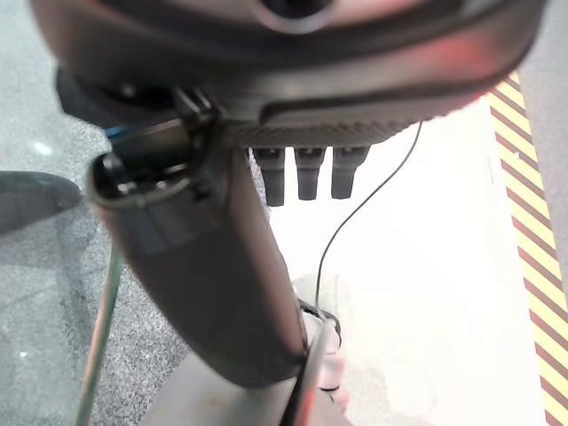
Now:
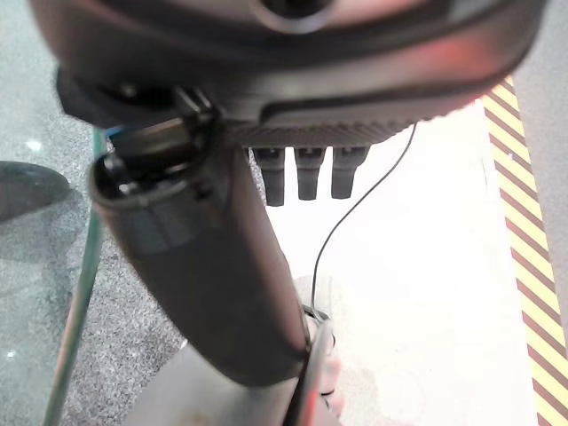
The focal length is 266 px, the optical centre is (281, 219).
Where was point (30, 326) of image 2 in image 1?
[46, 330]
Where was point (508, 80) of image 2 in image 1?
[514, 77]
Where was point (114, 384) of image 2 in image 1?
[129, 385]
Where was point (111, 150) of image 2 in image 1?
on the gripper
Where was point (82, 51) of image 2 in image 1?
on the gripper
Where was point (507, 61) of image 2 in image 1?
on the gripper
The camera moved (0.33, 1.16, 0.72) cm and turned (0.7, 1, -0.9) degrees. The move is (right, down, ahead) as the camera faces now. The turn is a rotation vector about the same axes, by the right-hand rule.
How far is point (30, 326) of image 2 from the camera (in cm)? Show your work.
In image 1: (46, 330)
Lens distortion: small
Without the rotation = (46, 330) rotated by (-0.7, -1, 0.9) degrees = (35, 332)
Parallax in y = 332 - 326 = 6 px, too small to triangulate
Estimated depth ≈ 51.0 cm
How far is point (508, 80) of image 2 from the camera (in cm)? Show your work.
In image 1: (514, 77)
Lens distortion: small
Without the rotation = (514, 77) rotated by (-0.7, -1, 0.9) degrees = (507, 87)
Parallax in y = 87 - 80 = 7 px, too small to triangulate
Estimated depth ≈ 57.3 cm
